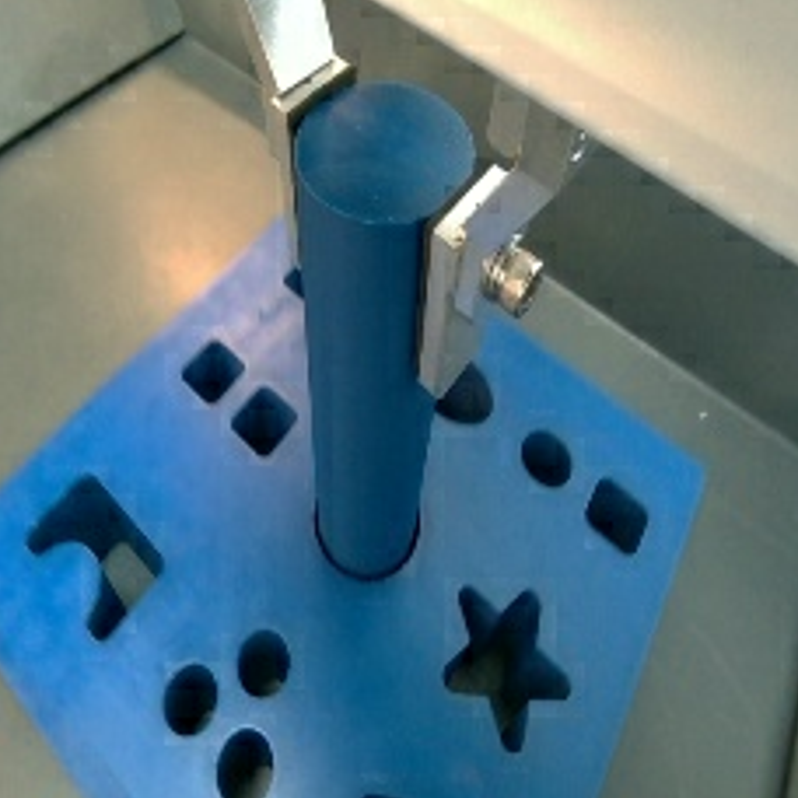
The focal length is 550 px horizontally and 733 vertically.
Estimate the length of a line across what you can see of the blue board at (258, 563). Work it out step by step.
True size ≈ 24.5 cm
Edge pixels: (28, 464), (619, 720)
Apparent size = √((619 - 28)² + (720 - 464)²) = 644 px
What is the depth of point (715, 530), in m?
0.29
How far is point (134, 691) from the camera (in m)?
0.19
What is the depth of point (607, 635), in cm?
20.9
